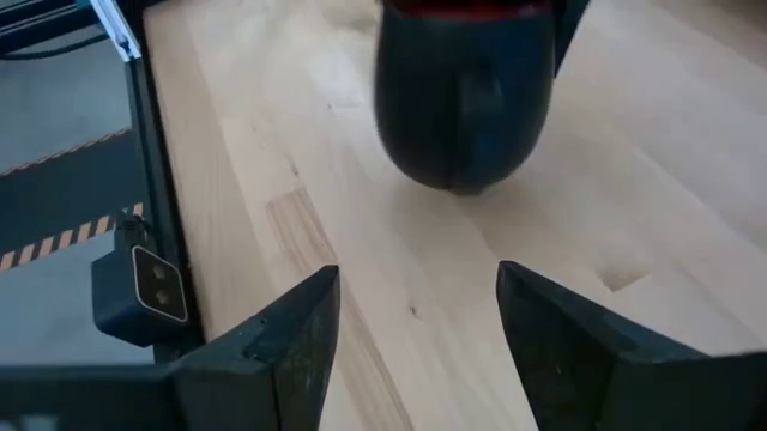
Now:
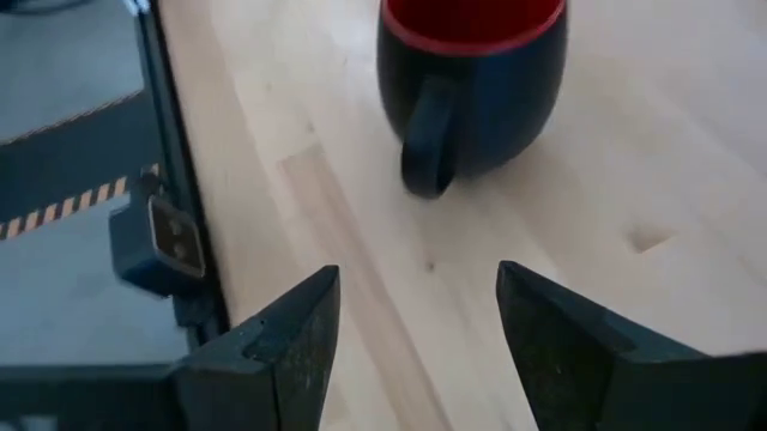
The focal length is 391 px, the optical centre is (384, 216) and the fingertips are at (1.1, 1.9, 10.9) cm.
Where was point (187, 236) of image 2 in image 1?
[170, 283]
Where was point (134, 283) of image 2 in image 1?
[112, 334]
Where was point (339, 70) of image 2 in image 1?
[325, 113]
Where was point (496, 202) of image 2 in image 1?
[474, 232]
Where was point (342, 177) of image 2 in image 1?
[324, 220]
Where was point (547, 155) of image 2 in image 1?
[523, 191]
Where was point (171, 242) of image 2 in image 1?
[154, 289]
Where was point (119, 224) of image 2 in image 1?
[100, 269]
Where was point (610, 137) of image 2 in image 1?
[582, 176]
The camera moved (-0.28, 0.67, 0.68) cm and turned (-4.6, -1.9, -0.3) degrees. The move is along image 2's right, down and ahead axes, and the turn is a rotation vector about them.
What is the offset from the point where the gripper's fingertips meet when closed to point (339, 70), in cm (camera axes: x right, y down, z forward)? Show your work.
Same point in image 1: (325, 113)
Lens distortion: small
Without the rotation = (325, 113) rotated by (4.6, 1.9, 0.3) degrees = (338, 79)
Shift in y = 79 - 70 = 9 px, too small to triangulate
Estimated depth ~ 33.0 cm
Right of the camera ~ -3.8 cm
Down from the camera ~ -12.5 cm
Offset = (right, down, depth) - fingertips = (-3.8, -12.5, 33.0) - (1.1, 1.9, 10.9) = (-4.9, -14.4, 22.1) cm
Would closing now pinch that exact spot? no
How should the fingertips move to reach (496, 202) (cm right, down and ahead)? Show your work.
Same point in image 1: (474, 232)
Lens distortion: small
Without the rotation = (474, 232) rotated by (4.6, 1.9, 0.3) degrees = (488, 201)
Shift in x = 488 - 496 = -8 px, too small to triangulate
Estimated depth ~ 25.3 cm
Right of the camera = (x - centre x) * depth / focal length = (496 - 384) * 25.3 / 391 = 7.2 cm
Down from the camera = (y - centre y) * depth / focal length = (202 - 216) * 25.3 / 391 = -0.9 cm
Offset = (right, down, depth) - fingertips = (7.2, -0.9, 25.3) - (1.1, 1.9, 10.9) = (6.1, -2.8, 14.4) cm
Would closing now pinch that exact spot? no
